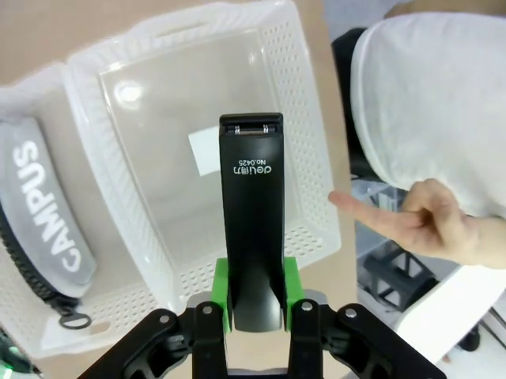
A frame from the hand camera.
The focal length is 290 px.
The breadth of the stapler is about 2.8 cm.
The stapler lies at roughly 13.4 cm from the camera.
